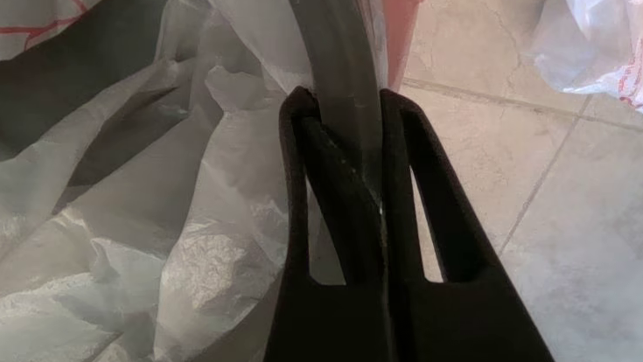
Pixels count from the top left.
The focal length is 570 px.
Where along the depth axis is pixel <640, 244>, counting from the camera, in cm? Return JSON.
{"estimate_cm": 51.0}
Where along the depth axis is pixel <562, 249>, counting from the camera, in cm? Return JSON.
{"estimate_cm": 51.6}
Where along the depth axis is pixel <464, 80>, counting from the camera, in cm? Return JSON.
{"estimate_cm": 40.4}
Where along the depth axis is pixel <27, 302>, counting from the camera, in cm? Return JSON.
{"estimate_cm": 16.6}
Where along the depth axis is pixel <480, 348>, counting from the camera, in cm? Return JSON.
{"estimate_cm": 7.7}
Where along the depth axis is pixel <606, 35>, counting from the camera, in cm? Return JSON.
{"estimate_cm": 27.7}
